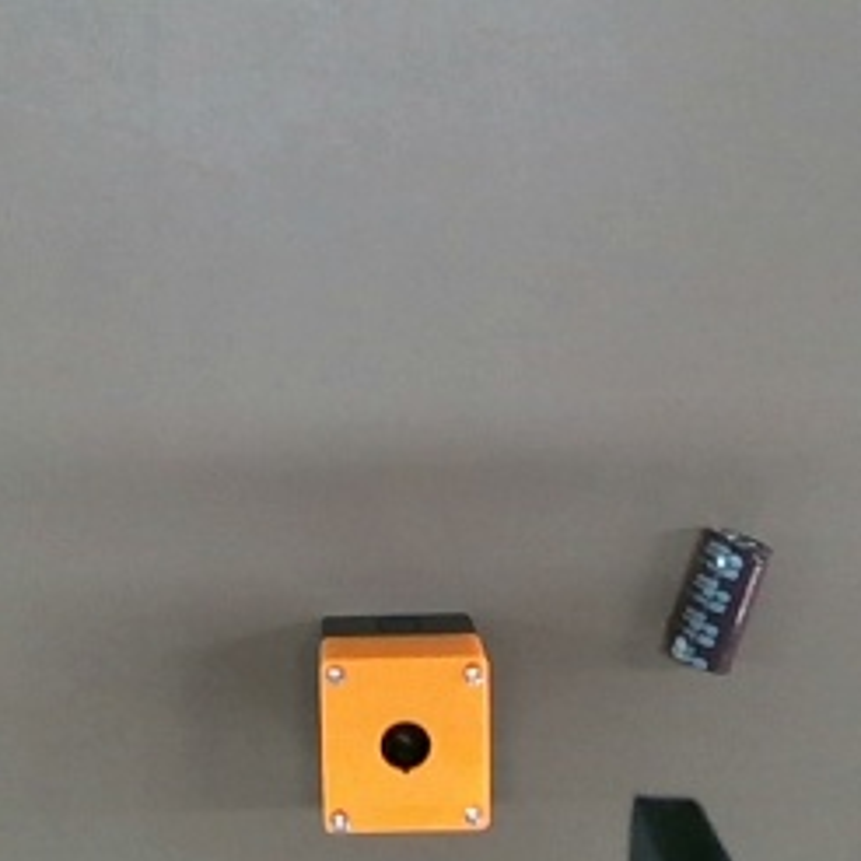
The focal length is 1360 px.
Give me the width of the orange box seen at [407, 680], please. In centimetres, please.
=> 7.2
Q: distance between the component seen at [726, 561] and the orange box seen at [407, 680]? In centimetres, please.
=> 15.8
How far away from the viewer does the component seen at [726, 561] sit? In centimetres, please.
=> 61.6
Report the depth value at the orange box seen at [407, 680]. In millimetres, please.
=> 582
